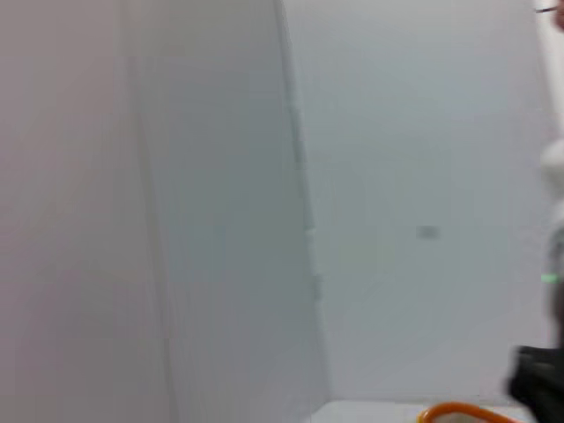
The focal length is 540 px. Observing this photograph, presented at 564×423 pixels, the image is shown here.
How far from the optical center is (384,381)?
2.907ft

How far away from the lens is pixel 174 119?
66.3 cm

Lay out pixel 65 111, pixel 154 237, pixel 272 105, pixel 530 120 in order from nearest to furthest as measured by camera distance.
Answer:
pixel 65 111
pixel 154 237
pixel 530 120
pixel 272 105

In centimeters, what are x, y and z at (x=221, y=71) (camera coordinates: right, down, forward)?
(-7.9, -20.7, 78.2)

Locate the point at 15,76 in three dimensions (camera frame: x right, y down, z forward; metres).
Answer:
(-0.227, -0.120, 0.472)

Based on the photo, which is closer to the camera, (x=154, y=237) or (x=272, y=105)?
(x=154, y=237)

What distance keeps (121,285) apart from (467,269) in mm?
533

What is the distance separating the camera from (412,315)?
0.867 metres

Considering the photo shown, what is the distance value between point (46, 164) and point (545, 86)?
67.6 centimetres

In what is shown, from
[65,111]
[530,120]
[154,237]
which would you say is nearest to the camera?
[65,111]

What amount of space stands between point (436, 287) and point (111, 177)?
0.538 meters

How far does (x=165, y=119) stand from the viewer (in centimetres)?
64.8

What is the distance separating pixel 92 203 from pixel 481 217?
0.572 metres

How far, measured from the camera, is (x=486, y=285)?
81.5 centimetres

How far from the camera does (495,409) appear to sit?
78.8cm

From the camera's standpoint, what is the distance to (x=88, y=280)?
1.656 ft

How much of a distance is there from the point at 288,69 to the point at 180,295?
20.66 inches

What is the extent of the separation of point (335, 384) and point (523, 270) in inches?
14.15

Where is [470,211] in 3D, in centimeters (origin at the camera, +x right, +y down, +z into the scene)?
(29.7, -0.3, 82.7)

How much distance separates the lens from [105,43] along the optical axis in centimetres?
57.8

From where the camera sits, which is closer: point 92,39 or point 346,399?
point 92,39

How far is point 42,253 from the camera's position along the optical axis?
466 mm
